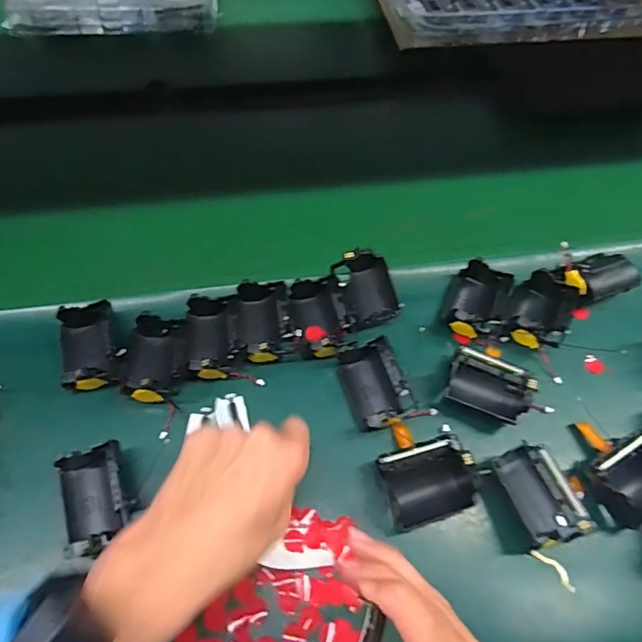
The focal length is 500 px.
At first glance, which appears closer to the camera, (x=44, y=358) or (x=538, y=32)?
(x=44, y=358)

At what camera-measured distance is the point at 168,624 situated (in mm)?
272

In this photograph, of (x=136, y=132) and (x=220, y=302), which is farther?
(x=136, y=132)

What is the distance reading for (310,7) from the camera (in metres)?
0.786

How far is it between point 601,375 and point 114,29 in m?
0.765

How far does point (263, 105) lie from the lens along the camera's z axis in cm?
66.7

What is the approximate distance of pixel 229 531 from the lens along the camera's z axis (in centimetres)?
29.5

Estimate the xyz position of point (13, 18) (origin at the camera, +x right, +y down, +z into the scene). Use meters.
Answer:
(-0.437, -0.431, 0.661)

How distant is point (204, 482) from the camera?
0.305 metres

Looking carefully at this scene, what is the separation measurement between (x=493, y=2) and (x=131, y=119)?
54.9 centimetres

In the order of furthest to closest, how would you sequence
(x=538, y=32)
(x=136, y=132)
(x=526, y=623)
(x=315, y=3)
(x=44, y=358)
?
(x=315, y=3)
(x=538, y=32)
(x=136, y=132)
(x=44, y=358)
(x=526, y=623)

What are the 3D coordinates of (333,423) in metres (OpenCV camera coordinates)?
(0.010, 0.088, 0.452)

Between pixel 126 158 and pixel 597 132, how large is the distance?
645 millimetres

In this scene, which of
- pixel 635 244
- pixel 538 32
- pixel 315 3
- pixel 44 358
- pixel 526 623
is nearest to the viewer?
pixel 526 623

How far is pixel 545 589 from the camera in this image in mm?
408

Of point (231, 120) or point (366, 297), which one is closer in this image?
point (366, 297)

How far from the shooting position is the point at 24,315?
1.459ft

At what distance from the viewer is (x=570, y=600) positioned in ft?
1.307

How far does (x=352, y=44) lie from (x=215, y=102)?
0.933 feet

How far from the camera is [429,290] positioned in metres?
0.500

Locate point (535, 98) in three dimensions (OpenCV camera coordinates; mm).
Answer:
(310, -323, 698)

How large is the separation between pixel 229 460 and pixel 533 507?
0.846 ft

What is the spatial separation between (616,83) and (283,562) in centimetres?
75.0
